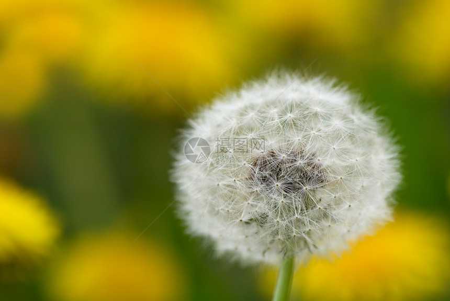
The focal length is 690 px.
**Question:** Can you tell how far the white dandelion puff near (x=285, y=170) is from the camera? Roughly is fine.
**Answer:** Roughly 5 in

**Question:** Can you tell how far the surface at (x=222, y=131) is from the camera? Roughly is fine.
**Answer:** Roughly 6 in

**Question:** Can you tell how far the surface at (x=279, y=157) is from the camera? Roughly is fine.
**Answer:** Roughly 5 in

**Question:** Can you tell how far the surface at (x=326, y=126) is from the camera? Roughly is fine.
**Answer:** Roughly 5 in

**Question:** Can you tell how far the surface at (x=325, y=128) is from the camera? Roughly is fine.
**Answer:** Roughly 5 in

